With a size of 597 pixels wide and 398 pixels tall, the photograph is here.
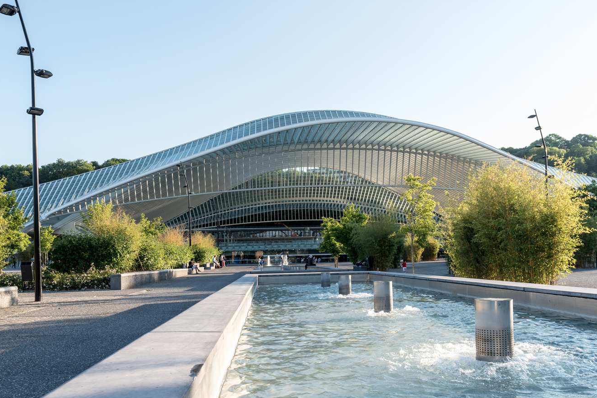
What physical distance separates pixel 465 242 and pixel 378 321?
8.32 metres

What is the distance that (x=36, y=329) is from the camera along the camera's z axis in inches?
347

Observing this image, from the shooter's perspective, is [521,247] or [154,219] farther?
[154,219]

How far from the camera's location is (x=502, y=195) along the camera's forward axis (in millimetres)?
14634

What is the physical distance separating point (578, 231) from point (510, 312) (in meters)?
10.0

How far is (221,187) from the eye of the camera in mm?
66698

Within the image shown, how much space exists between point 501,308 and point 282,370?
3.14m

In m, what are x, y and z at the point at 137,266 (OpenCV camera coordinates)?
(-8.89, 3.76, 26.18)

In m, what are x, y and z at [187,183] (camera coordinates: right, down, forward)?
(-13.92, -1.89, 59.81)

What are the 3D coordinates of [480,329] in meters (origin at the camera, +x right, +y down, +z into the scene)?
(2.54, 1.82, 6.41)

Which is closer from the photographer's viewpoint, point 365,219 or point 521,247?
point 521,247

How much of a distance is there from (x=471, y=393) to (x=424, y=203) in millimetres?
26623

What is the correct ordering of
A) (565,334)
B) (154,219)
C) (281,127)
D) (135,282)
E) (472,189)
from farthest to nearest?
(154,219) > (281,127) > (135,282) > (472,189) > (565,334)

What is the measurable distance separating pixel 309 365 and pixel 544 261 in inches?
427

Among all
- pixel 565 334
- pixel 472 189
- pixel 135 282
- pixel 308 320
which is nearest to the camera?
pixel 565 334

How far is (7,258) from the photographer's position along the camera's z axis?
16.8 meters

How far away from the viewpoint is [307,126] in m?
57.0

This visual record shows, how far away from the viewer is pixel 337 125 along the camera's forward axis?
58.4 meters

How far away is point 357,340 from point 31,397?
501 centimetres

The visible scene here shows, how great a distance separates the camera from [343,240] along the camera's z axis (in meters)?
37.5

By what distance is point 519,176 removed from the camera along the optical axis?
1528 centimetres

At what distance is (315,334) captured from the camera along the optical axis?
28.1 ft
